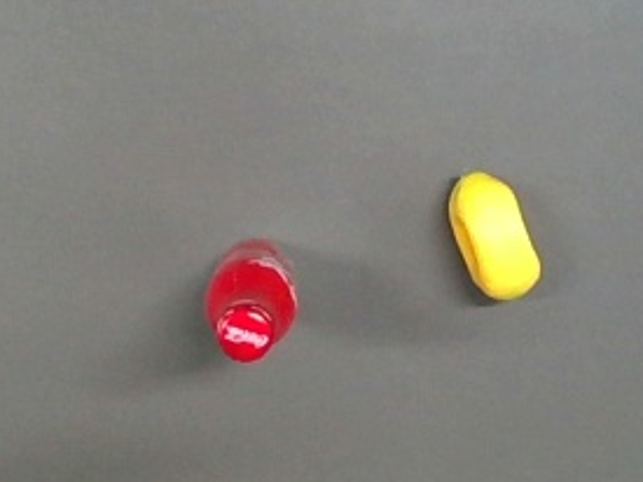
the spot at 424,368 depth value: 25.0 in
d(the spot at 408,19, the spot at 120,389): 12.5 in
the spot at 424,368 → the spot at 522,307 length: 3.2 in
camera depth of the spot at 120,389: 24.4 in
the spot at 492,277 camera distance: 22.9 in
depth of the spot at 408,19: 23.9 in
depth at the spot at 522,307: 25.0 in
